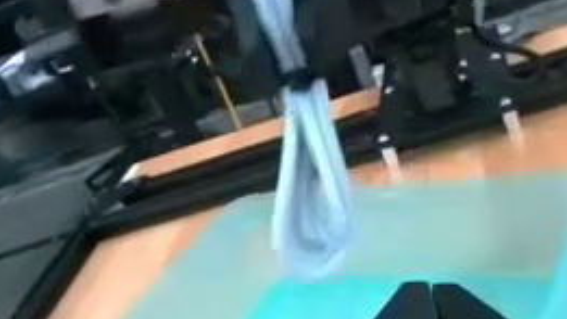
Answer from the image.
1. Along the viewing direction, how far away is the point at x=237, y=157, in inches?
28.4 inches.
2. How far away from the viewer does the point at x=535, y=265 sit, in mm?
396 millimetres.
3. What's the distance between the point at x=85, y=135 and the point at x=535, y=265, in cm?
337.3 centimetres.
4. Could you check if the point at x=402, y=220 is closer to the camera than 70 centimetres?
Yes.
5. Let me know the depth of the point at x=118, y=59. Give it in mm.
276 millimetres.
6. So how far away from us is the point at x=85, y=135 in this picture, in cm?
358.0 centimetres.
